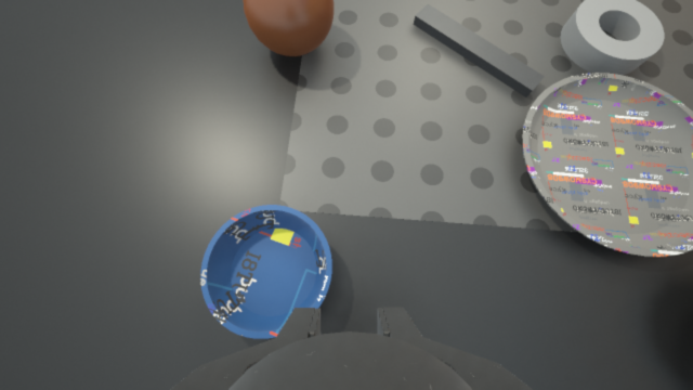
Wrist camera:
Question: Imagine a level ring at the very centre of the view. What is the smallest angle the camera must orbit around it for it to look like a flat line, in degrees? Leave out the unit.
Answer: 71

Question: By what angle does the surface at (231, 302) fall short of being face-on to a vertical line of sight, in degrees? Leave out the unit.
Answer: 61

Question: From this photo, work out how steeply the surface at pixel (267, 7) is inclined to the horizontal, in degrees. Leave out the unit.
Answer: 51

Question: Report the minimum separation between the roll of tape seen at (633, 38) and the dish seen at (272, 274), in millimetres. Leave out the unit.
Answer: 253

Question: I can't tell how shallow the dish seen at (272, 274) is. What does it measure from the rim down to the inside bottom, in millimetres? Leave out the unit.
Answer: 19

